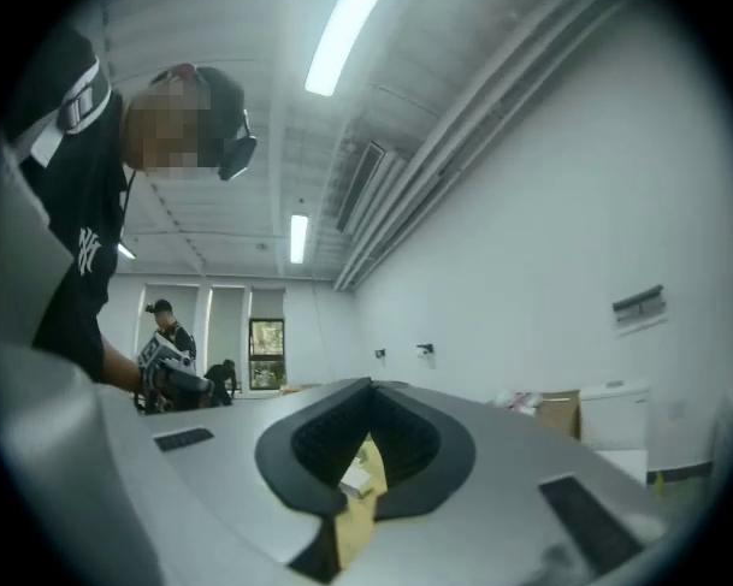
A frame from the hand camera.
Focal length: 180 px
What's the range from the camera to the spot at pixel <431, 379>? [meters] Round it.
Looks like 1.73 meters.

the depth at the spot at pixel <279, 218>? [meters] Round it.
Maybe 1.99 meters.

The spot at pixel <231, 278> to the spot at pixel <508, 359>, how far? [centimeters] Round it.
Approximately 444 centimeters.

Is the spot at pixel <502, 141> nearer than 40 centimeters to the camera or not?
no

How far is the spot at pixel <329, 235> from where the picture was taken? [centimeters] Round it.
It's 261 centimeters away.

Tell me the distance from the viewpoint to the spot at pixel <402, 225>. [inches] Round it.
87 inches or so.

